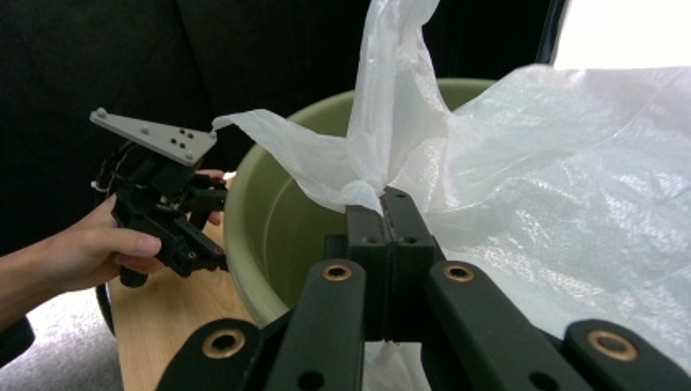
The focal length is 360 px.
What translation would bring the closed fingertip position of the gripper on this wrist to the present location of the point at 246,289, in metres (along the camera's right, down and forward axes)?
(-0.041, 0.024, 0.003)

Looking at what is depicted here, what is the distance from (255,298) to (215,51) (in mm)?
1122

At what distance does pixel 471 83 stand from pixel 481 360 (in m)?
0.22

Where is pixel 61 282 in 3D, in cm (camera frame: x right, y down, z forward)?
(-24.1, 7.4, 29.8)

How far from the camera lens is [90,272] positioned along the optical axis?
303 mm

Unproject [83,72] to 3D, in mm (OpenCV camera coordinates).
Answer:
(-688, -324, 928)

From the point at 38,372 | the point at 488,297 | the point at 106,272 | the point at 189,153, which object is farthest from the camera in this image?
the point at 38,372

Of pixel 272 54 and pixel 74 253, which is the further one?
pixel 272 54

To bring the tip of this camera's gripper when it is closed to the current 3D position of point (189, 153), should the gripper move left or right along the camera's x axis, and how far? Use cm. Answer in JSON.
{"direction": "left", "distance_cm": 12.9}

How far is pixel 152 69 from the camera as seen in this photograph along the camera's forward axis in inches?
39.64

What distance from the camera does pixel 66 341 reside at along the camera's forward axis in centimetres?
104.3

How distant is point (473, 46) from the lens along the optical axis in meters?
1.48

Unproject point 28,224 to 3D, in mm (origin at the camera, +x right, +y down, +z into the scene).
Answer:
(-925, 85, 1030)

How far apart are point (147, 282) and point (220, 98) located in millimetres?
888

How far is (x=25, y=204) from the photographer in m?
1.00

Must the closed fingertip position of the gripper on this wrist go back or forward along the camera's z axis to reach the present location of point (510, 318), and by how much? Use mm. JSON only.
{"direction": "back", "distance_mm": 55}

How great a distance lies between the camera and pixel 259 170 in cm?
17.8

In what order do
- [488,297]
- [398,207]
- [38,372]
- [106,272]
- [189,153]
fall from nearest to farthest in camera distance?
[488,297]
[398,207]
[189,153]
[106,272]
[38,372]

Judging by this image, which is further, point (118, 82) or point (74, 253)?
point (118, 82)

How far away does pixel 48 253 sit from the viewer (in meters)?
0.28

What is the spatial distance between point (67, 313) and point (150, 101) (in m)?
0.72

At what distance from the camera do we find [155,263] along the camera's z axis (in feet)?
1.05

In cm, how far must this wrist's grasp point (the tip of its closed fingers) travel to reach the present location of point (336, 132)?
13.3

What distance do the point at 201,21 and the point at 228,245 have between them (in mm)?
1083

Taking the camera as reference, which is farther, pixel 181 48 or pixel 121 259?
pixel 181 48

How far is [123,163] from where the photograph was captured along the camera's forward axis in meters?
0.29

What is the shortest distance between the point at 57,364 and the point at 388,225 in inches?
51.29
